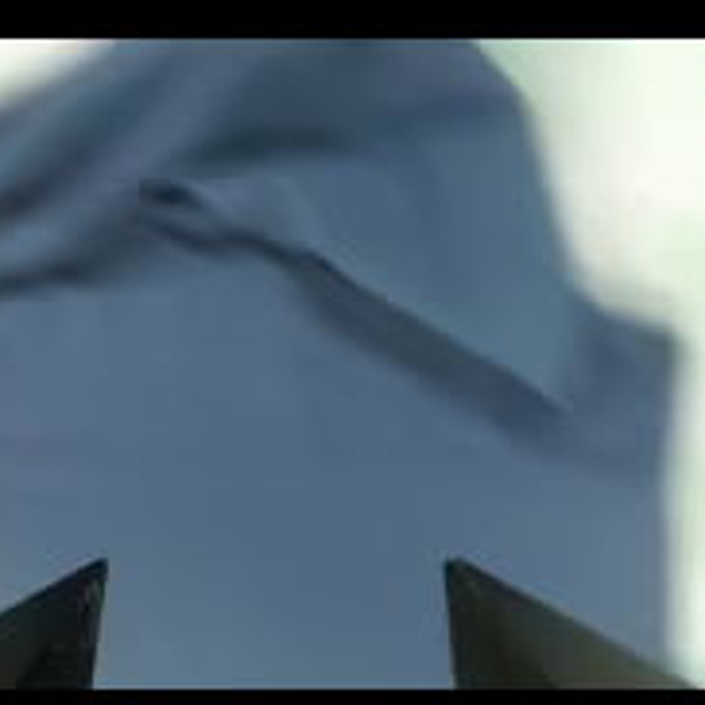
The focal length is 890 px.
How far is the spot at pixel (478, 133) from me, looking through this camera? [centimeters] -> 30.8cm
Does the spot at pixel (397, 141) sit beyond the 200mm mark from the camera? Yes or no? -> yes
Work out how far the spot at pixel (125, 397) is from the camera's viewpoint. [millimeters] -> 367mm
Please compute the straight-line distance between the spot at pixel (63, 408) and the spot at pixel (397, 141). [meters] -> 0.176m
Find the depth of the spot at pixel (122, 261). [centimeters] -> 37.3cm
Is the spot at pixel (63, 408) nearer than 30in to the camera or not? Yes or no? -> yes
